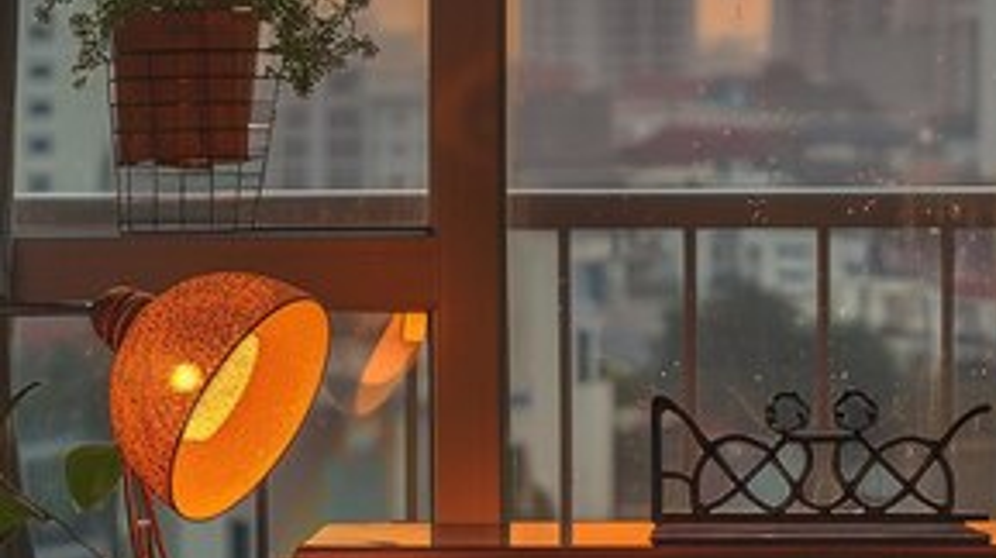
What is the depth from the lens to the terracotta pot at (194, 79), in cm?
437.9
